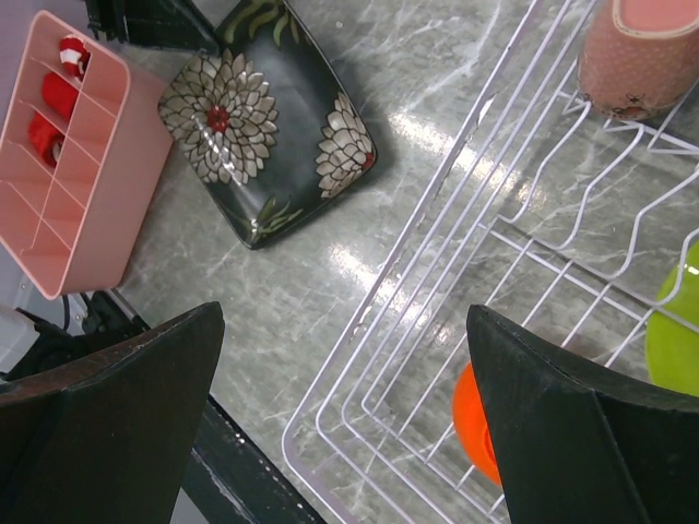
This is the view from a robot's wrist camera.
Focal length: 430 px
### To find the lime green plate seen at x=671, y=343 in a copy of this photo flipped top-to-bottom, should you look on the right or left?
right

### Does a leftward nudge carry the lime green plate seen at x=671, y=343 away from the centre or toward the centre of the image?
toward the centre

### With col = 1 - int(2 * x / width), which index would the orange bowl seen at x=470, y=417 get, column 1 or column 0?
column 0

